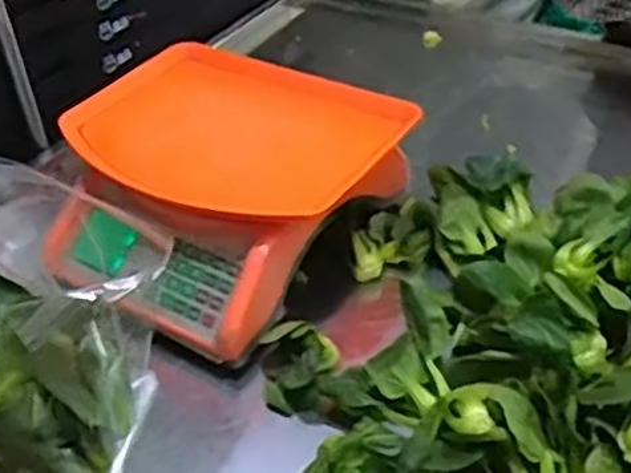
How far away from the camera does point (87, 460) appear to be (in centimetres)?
51.9

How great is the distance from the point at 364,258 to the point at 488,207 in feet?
0.403

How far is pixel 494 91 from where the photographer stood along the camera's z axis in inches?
43.43

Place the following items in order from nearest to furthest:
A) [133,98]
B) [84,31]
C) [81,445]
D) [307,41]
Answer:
[81,445], [133,98], [84,31], [307,41]

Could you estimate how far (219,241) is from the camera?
76.0 cm

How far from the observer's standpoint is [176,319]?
0.751 metres

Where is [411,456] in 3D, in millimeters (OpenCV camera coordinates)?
(69, 158, 628)

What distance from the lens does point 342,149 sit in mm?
796

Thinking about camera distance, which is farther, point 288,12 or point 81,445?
point 288,12

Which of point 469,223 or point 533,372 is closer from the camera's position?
point 533,372

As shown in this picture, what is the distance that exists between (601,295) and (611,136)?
0.408m

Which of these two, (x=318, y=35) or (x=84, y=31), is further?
(x=318, y=35)

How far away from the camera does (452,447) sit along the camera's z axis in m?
0.622

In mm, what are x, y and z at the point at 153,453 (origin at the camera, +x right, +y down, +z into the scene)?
(-135, 180, 723)

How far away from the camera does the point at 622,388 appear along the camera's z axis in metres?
0.615

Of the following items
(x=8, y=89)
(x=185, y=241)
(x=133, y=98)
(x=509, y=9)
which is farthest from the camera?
(x=509, y=9)

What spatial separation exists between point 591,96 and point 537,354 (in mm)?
522

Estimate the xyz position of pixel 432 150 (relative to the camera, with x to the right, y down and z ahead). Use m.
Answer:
(0.134, -0.098, 1.004)

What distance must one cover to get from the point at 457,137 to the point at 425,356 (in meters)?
0.400

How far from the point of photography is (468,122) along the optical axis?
1043 mm

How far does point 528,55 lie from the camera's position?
116.5 centimetres

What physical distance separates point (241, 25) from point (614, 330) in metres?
0.867

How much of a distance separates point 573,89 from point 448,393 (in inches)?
22.32
